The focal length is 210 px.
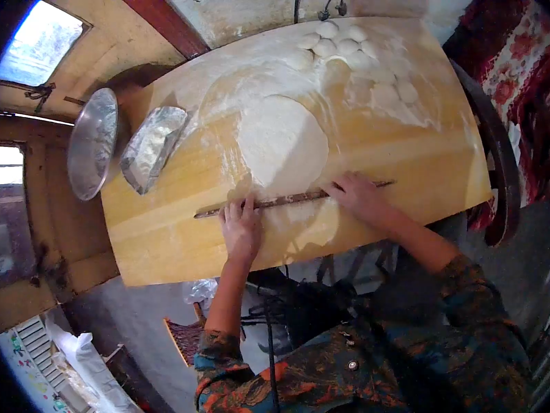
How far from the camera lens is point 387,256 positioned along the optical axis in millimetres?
839

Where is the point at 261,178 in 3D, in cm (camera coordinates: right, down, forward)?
(-2.9, -6.0, 45.5)

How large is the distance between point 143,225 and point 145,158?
0.596 ft

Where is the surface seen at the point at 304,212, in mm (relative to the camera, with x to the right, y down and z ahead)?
(63, 13, 451)

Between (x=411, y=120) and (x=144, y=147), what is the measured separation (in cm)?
66.9

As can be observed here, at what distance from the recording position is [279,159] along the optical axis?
44.5cm

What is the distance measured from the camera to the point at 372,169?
42.1 cm

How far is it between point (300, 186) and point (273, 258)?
17.1cm

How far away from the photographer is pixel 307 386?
176 millimetres

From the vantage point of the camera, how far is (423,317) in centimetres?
23.9

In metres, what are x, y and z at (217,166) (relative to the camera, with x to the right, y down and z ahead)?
(-0.133, -0.092, 0.470)

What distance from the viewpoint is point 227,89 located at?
455 millimetres

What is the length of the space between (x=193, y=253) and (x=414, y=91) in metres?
0.686

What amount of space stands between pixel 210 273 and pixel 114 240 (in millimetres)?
372

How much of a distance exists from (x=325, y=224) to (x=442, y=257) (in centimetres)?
25.3

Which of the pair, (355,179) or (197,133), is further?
(197,133)

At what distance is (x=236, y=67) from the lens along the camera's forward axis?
0.446 metres

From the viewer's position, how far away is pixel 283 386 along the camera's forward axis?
0.595ft

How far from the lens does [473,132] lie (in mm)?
354
